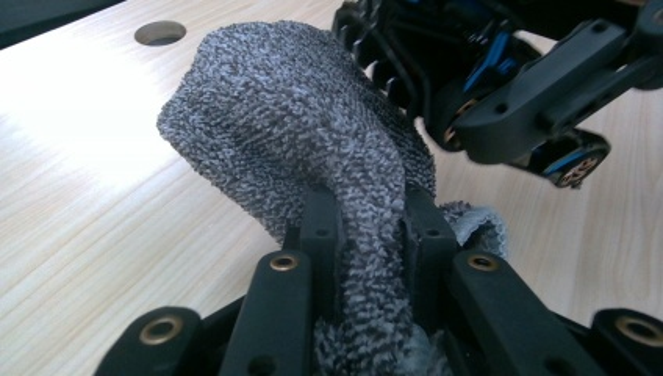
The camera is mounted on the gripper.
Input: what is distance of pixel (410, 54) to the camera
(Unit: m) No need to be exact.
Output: about 0.12 m
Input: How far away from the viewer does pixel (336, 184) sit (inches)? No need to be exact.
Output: about 4 in
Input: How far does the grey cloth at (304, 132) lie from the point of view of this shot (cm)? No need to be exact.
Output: about 10 cm
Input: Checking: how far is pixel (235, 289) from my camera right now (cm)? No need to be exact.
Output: about 19 cm
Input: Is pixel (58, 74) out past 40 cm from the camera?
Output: nope
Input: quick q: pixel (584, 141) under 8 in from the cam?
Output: yep
